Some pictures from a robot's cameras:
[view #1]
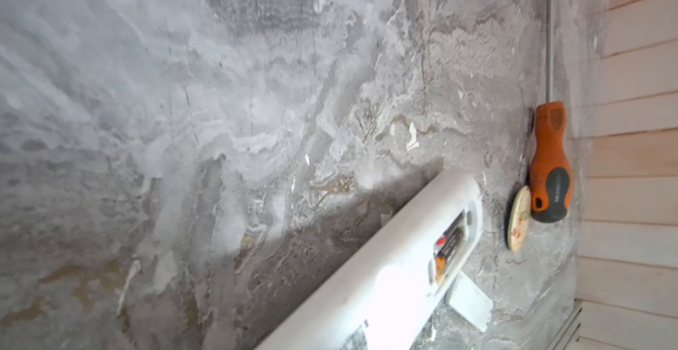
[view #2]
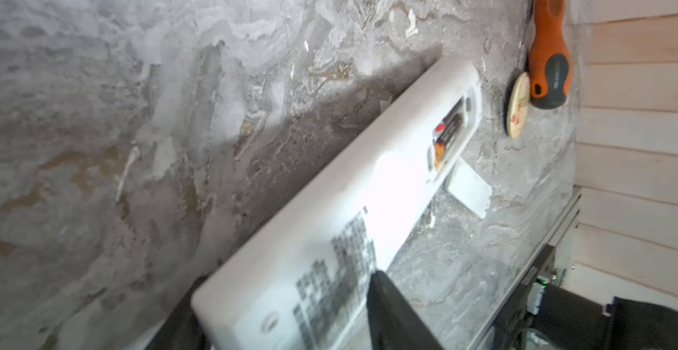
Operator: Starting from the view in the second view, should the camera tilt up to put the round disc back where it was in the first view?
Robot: Yes.
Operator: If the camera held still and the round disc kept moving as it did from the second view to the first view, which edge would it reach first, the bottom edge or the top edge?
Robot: The bottom edge.
